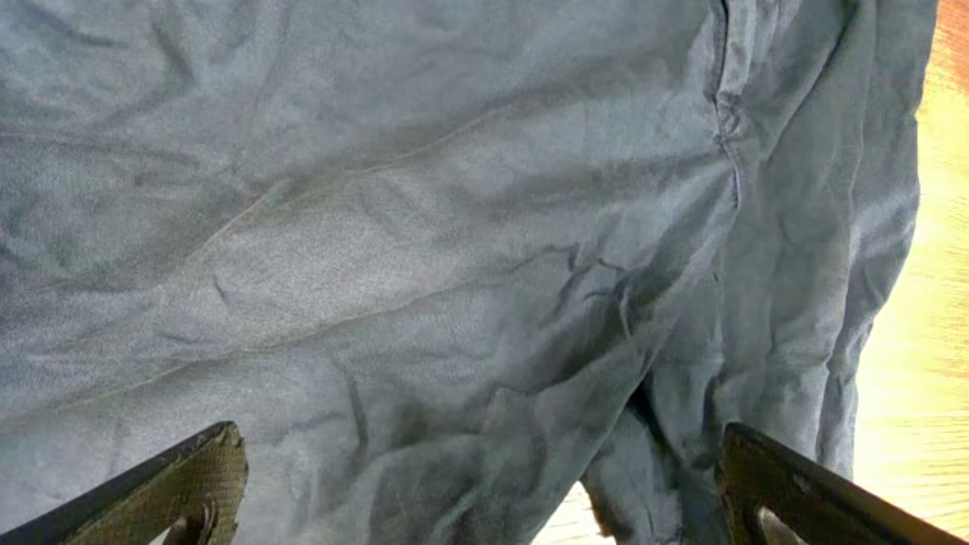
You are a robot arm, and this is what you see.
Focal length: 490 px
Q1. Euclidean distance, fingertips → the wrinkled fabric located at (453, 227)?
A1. Something like 0.14 metres.

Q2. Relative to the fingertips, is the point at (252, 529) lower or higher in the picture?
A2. In the picture, the point at (252, 529) appears lower than the fingertips.

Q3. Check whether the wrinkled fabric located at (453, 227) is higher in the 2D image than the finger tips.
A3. Yes.

